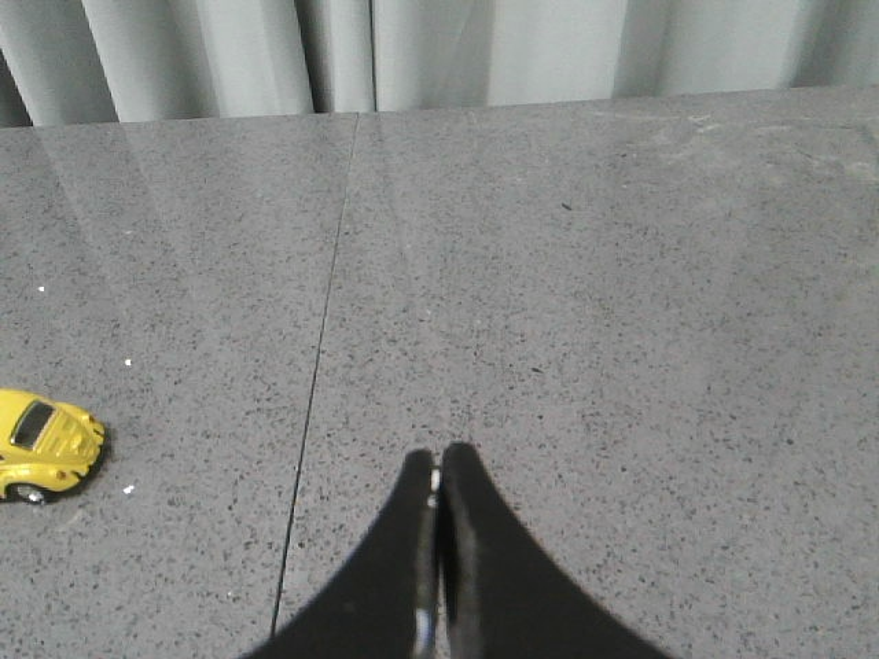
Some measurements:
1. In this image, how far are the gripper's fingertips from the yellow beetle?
About 270 mm from the yellow beetle.
